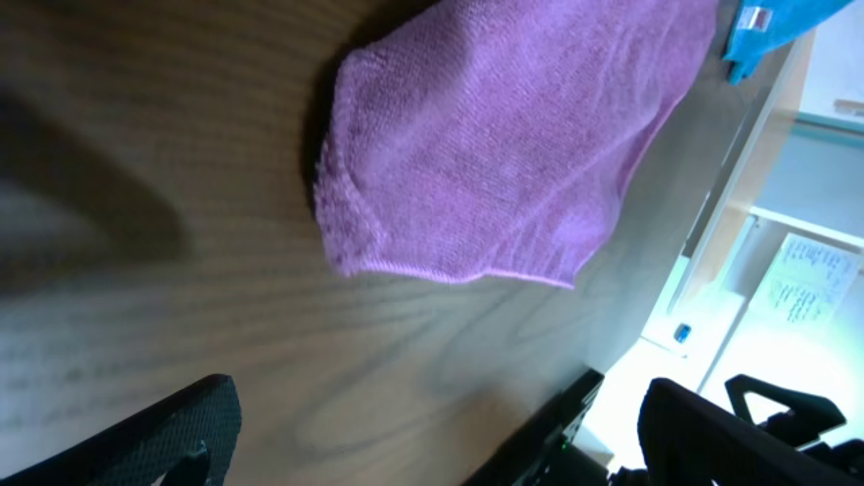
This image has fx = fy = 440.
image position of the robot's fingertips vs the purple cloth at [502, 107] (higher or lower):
lower
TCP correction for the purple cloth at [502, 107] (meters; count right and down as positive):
[0.029, -0.043]
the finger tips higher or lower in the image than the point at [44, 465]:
higher
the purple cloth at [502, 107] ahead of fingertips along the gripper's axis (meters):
0.119
